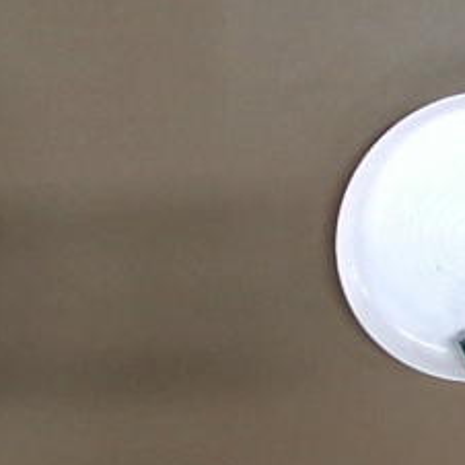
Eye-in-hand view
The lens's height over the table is 516mm.
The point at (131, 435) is 0mm above the table.
